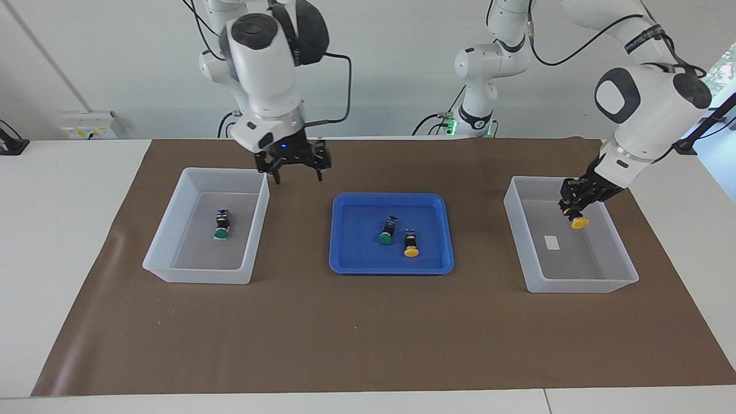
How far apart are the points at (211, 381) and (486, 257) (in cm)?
74.8
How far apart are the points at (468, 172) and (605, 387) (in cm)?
66.7
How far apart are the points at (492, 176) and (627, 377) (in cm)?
62.6
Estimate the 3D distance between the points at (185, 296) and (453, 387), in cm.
68.9
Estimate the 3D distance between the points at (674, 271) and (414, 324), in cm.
74.9
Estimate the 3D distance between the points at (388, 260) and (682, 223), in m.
0.908
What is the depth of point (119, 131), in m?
1.924
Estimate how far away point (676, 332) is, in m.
0.877
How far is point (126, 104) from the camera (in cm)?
182.5
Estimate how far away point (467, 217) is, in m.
1.058
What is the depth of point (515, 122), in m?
2.039
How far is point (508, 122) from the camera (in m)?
2.044
